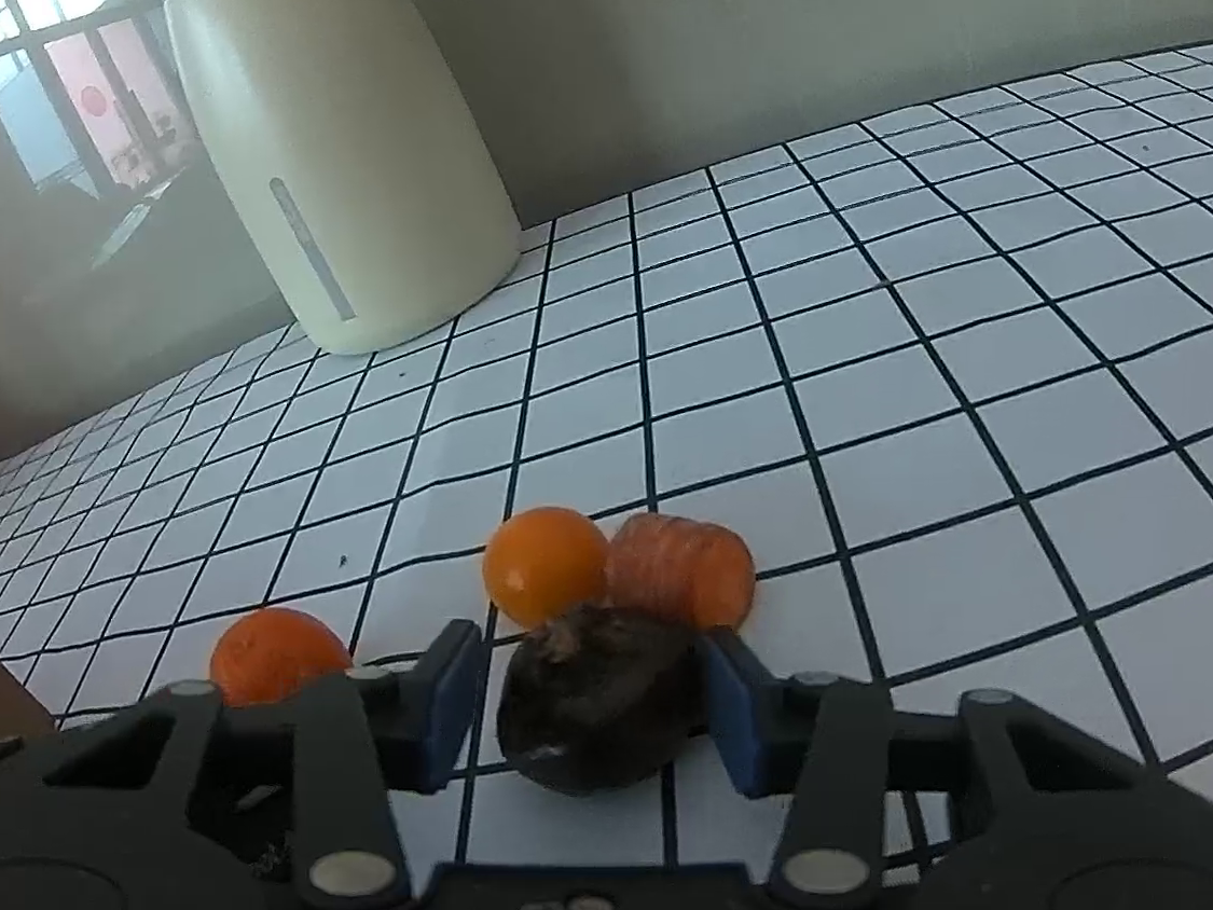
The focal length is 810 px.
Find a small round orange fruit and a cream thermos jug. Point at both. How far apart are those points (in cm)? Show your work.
Small round orange fruit: at (542, 566), depth ≈ 18.8 cm
Cream thermos jug: at (332, 118), depth ≈ 33.0 cm
Gap in the image plane ≈ 20.9 cm
Depth gap = 33.0 − 18.8 = 14.2 cm
Distance = √(gap in the image plane² + depth gap²) = √(20.9² + 14.2²) = 25.3 cm
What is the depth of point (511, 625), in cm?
21.0
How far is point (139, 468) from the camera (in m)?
0.411
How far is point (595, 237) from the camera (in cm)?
41.0
